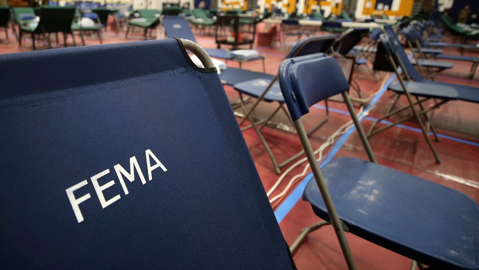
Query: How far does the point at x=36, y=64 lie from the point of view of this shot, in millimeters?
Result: 665mm
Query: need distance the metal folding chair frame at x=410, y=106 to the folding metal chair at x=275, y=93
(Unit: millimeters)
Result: 820mm
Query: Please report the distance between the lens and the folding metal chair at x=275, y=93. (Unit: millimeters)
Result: 1926mm
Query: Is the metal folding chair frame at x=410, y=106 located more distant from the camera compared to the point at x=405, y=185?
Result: Yes
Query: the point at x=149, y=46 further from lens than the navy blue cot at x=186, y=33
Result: No
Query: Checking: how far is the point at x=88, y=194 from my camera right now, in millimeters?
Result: 661mm
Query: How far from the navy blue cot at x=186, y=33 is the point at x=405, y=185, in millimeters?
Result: 2676mm
